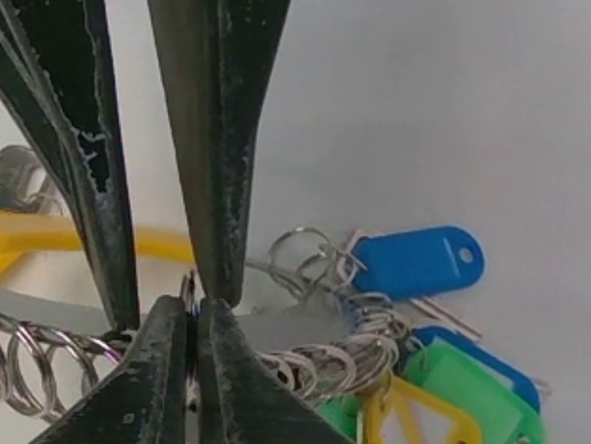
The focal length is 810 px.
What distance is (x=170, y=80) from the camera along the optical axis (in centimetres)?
16.0

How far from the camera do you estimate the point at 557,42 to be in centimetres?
33.5

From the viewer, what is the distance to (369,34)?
1.021 ft

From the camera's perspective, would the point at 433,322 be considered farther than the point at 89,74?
Yes

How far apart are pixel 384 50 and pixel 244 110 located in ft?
0.59

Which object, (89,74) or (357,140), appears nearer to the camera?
(89,74)

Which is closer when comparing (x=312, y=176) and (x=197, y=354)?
(x=197, y=354)

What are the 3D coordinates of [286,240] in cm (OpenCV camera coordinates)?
(-0.4, 0.6, 27.0)

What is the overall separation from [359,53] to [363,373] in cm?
14.5

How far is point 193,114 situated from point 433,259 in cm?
13.5

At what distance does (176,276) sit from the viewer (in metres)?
0.26

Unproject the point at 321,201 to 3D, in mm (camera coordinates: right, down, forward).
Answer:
(8, -7, 280)

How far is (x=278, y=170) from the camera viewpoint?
28.0 cm

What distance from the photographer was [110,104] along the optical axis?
133 mm

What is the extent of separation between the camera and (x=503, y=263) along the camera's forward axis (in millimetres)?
290

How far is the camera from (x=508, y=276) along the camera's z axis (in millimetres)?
288

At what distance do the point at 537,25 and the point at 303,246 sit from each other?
0.466 feet

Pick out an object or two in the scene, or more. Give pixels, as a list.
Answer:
- keyring [0,346]
